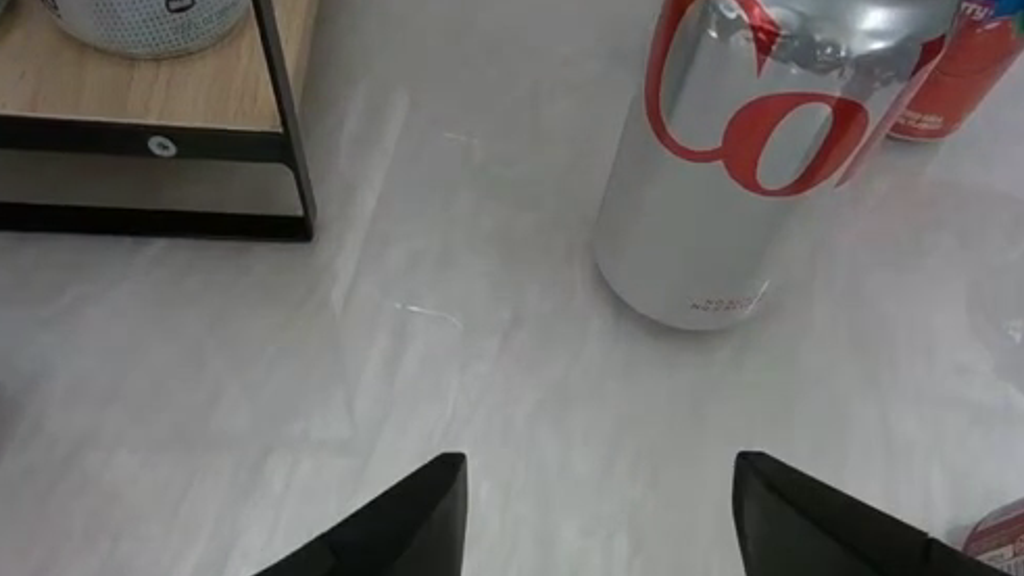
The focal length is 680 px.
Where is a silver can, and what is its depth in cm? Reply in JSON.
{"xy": [789, 59], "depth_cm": 13.7}
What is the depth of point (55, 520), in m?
0.174
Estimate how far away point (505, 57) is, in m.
0.292
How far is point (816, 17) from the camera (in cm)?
13.3
